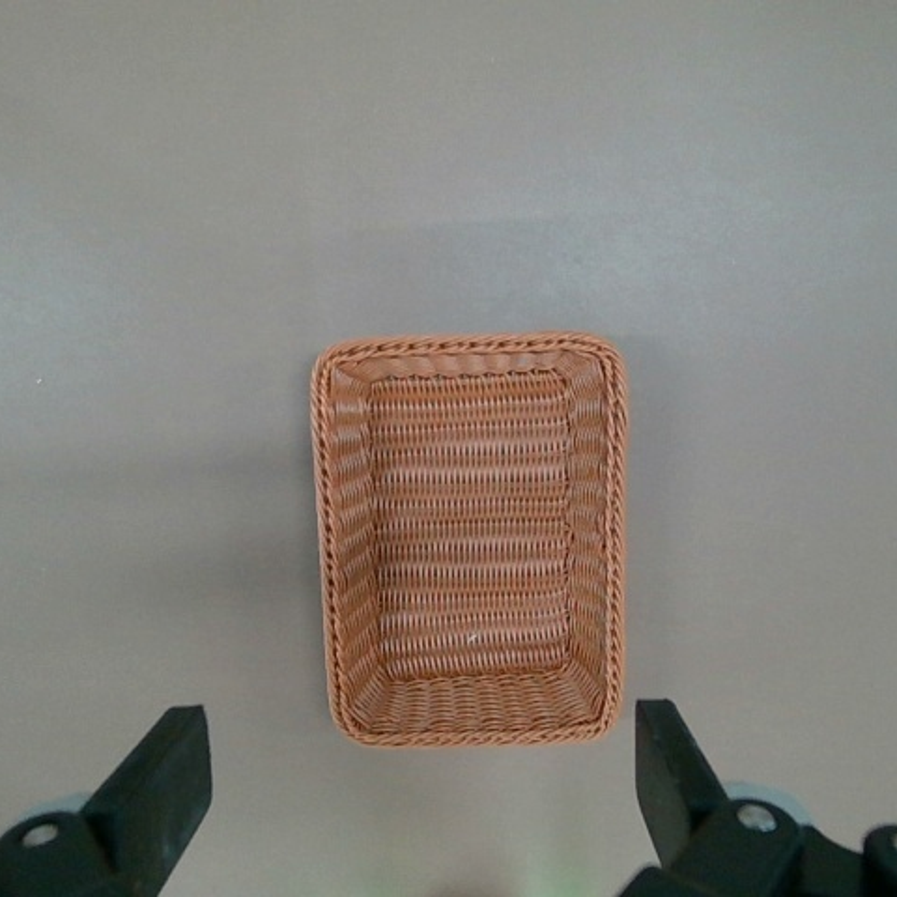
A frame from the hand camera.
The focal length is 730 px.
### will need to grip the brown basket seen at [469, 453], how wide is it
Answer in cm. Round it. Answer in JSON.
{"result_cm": 24}

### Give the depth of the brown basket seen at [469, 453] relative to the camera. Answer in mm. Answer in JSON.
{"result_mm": 616}

